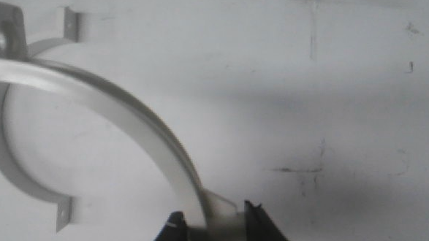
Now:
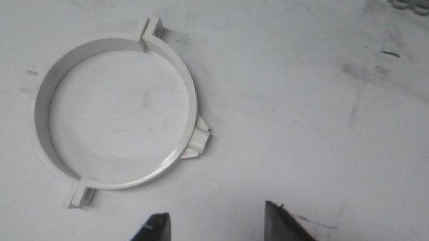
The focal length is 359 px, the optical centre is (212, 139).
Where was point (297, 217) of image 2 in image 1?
[279, 169]
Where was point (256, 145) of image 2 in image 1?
[219, 109]
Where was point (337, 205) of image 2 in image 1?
[316, 146]
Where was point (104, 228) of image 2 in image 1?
[96, 232]
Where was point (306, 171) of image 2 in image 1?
[277, 121]
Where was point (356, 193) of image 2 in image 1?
[333, 128]
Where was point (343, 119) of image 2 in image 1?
[302, 53]
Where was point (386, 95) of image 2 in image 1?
[344, 12]
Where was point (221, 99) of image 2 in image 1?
[170, 71]
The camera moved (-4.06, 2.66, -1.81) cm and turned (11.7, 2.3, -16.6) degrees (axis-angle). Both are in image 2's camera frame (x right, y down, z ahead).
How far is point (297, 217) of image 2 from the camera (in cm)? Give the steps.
Match in image 1: (279, 169)
Lens distortion: small
With the camera's turn undone = (279, 169) rotated by (-11.7, -2.3, 16.6) degrees = (244, 261)
Disparity in x = 244 − 297 = -53 px
Pixels from centre = 244 − 212 = 32 px
Depth = (focal length × move right − pixels from centre × move ahead) ÷ disparity = (359 × (-4.06) − 32 × (-1.81)) ÷ (-53) = (-1457.54 − (-57.92)) ÷ (-53) = -1399.62 ÷ (-53) = 26.4 cm
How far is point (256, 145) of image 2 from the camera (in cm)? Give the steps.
Match in image 1: (219, 109)
Lens distortion: small
With the camera's turn undone = (219, 109) rotated by (-11.7, -2.3, 16.6) degrees = (202, 183)
Disparity in x = 202 − 256 = -54 px
Pixels from centre = 202 − 212 = -10 px
Depth = (focal length × move right − pixels from centre × move ahead) ÷ disparity = (359 × (-4.06) − (-10) × (-1.81)) ÷ (-54) = (-1457.54 − 18.1) ÷ (-54) = -1475.64 ÷ (-54) = 27.3 cm
